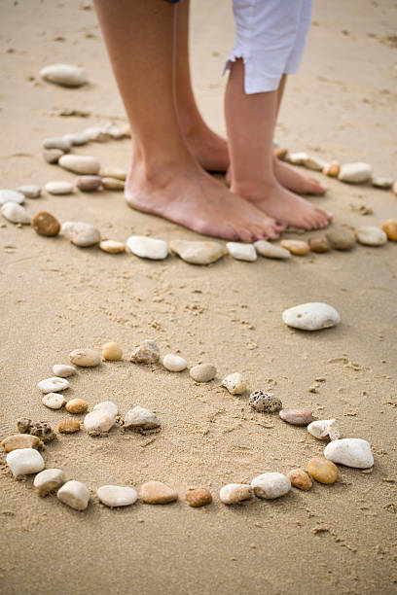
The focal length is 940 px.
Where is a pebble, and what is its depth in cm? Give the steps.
Location: (311, 316)
Edge pixels: (282, 317), (340, 316)
Size in the image = sqrt((340 - 282)**2 + (317 - 316)**2) = 58 px
Physical size ~ 6.7 cm
Depth = focal length * physical size / size in the image = 940 * 6.7 / 58 = 108.6 cm
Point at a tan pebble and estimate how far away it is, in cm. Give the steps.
Location: (157, 493)
Edge pixels: (140, 491), (177, 495)
Size in the image = sqrt((177 - 140)**2 + (495 - 491)**2) = 37 px
Physical size ~ 3.4 cm
Depth = focal length * physical size / size in the image = 940 * 3.4 / 37 = 86.4 cm
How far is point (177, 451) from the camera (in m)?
0.91
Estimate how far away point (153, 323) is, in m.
1.08
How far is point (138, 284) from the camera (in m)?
1.16
